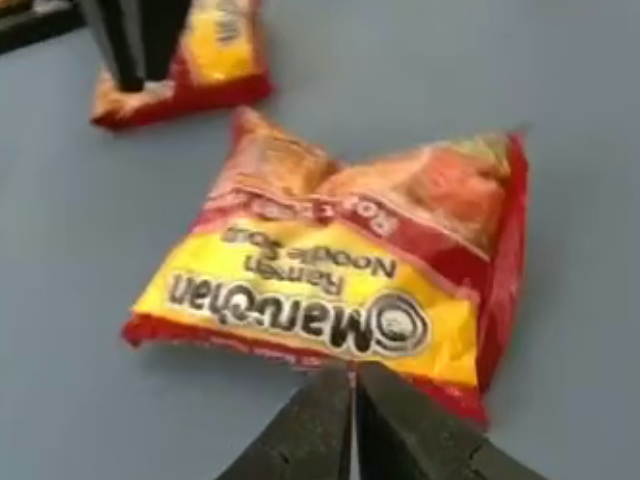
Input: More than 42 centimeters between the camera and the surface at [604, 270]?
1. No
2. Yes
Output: 1.
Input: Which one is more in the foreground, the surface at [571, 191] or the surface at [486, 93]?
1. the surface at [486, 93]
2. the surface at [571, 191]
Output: 2.
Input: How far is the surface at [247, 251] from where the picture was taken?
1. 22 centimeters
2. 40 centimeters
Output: 1.
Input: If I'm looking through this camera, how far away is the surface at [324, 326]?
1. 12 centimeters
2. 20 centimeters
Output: 2.
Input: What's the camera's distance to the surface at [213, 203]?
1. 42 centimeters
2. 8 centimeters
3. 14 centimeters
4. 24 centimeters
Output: 4.
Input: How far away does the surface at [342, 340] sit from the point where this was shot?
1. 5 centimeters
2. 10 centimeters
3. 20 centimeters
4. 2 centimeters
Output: 3.
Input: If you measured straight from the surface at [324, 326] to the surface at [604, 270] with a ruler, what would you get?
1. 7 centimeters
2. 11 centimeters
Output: 2.
